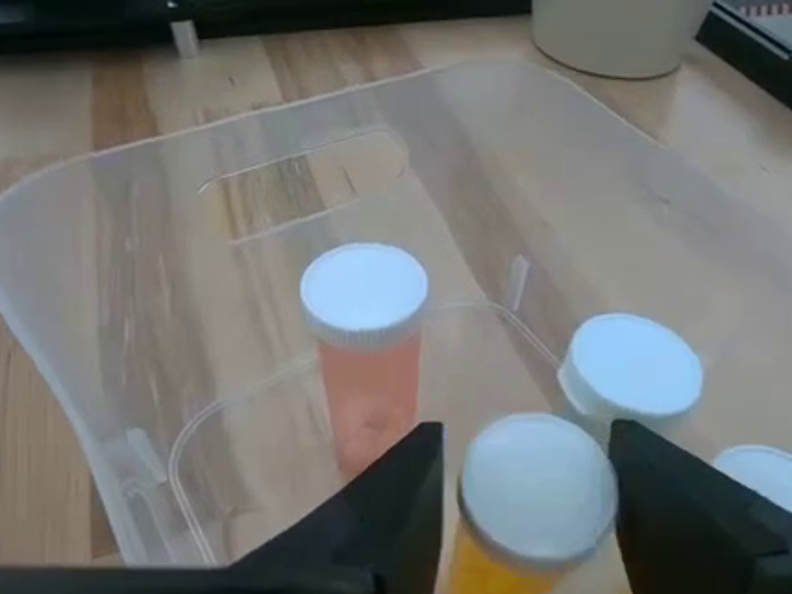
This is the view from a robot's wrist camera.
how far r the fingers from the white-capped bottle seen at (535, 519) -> 21 mm
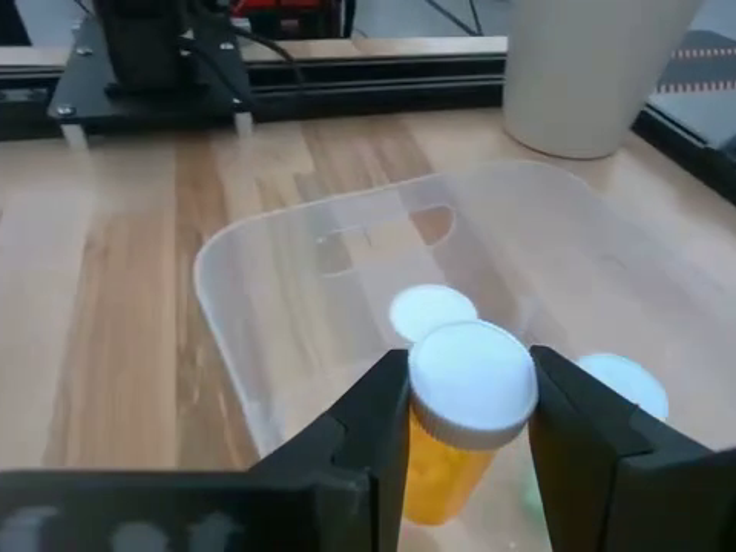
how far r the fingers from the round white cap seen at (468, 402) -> 19 mm
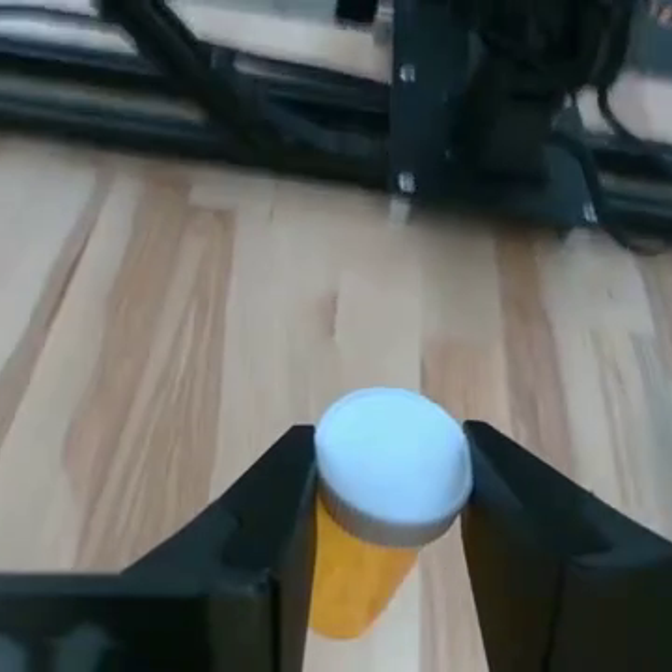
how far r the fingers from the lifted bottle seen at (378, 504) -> 21 mm
